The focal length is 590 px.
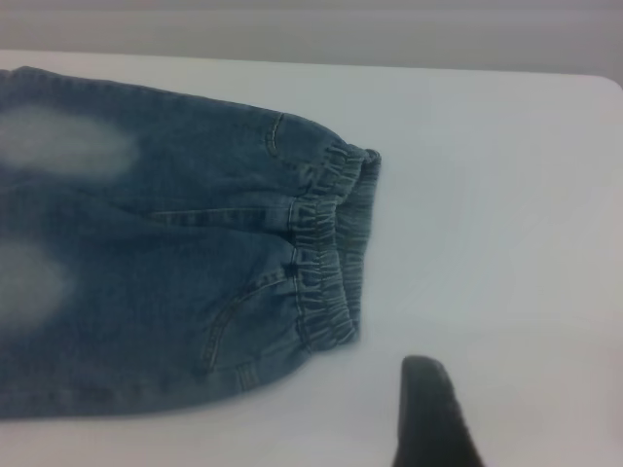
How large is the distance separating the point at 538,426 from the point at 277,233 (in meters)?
0.27

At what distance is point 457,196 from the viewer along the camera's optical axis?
23.08 inches

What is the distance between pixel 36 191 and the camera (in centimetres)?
57.9

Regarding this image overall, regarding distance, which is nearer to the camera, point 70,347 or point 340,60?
point 70,347

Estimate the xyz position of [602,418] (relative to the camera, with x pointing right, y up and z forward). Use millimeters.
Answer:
(220, -134, 445)

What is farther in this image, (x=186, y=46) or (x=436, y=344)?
(x=186, y=46)

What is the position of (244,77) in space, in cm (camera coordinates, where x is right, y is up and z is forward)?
(-7.5, 19.8, 72.4)

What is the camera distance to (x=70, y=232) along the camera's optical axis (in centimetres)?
54.9

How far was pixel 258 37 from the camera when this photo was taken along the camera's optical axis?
0.81m

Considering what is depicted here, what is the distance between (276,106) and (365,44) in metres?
0.19

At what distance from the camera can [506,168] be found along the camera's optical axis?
609mm

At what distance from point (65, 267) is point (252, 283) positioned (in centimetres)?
16.7

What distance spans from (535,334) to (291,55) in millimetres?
517

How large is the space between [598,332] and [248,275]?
0.967 feet

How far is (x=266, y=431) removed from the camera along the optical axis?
0.44 metres

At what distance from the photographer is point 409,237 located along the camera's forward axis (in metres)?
0.56

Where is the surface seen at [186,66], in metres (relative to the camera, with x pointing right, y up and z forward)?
(-0.150, 0.217, 0.744)

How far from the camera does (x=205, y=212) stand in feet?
1.87

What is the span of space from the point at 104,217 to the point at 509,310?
0.38m

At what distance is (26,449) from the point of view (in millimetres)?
435
